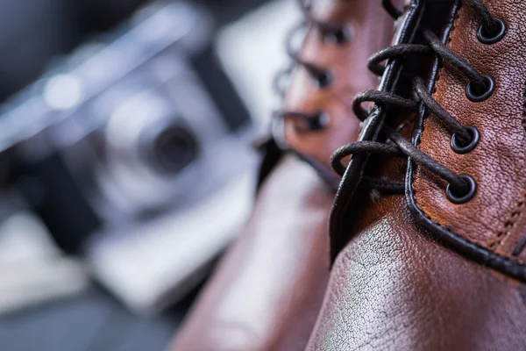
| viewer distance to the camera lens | 16.6 inches |
